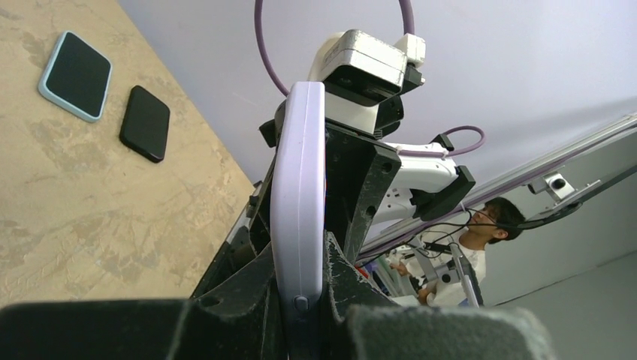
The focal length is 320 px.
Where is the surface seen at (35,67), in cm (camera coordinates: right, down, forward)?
(-37.8, -15.1, 41.9)

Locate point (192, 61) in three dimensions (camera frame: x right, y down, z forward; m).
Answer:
(-0.296, -0.274, 0.726)

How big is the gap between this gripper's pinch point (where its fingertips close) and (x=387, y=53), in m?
0.12

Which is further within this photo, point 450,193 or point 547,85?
point 547,85

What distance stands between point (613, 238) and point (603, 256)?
0.557ft

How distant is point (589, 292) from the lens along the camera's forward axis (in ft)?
8.79

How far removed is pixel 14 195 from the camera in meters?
0.33

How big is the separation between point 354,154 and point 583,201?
2.119 feet

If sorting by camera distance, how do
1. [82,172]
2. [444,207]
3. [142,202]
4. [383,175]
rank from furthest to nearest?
[444,207] → [142,202] → [82,172] → [383,175]

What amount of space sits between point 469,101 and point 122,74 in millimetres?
709

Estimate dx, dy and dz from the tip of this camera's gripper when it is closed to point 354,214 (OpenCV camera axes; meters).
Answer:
(0.028, -0.004, 0.066)

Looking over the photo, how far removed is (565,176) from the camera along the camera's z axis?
86.1 centimetres

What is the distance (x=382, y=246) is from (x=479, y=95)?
17.03 inches

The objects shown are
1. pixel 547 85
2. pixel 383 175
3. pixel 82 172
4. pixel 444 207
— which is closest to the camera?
pixel 383 175

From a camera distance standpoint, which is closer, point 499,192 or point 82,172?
point 82,172

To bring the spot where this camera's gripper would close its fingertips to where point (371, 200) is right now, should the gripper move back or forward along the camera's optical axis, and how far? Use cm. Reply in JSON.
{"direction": "forward", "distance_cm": 7.2}

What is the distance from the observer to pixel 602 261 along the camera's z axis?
8.808 ft

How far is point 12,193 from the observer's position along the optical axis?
32.6 cm

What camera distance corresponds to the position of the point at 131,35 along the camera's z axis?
2.130 feet

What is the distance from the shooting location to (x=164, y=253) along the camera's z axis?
1.519 feet

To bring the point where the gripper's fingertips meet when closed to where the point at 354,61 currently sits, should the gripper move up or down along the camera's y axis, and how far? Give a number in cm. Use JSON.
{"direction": "up", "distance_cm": 9.2}

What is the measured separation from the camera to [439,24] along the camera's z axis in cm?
67.7

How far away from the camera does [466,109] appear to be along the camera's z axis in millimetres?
738

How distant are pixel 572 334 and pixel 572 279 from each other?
0.48 meters

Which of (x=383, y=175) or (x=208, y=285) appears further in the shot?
(x=208, y=285)

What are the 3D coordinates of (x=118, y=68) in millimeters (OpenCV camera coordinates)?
(-364, -203, 566)

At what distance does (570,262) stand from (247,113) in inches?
121.79
